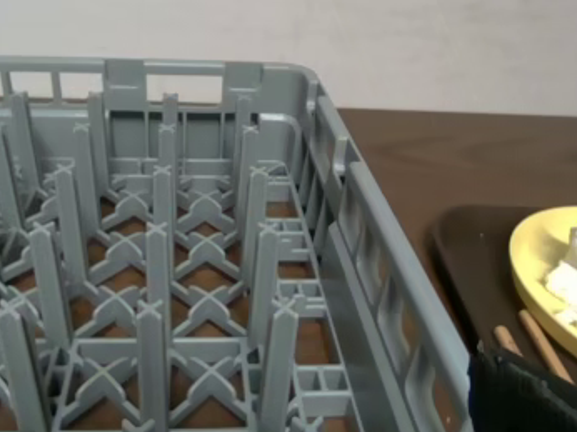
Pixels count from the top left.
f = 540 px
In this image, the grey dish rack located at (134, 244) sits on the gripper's left.
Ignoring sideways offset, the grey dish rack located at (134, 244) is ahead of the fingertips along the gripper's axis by 9.3 in.
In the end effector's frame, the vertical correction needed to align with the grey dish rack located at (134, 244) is 4.7 in down.
